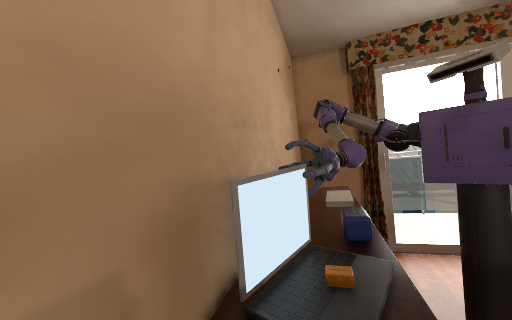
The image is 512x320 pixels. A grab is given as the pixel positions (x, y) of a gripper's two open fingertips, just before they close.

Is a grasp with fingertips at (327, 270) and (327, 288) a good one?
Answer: Yes

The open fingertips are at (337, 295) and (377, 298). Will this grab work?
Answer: No

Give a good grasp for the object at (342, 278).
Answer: [[323, 283], [358, 284]]

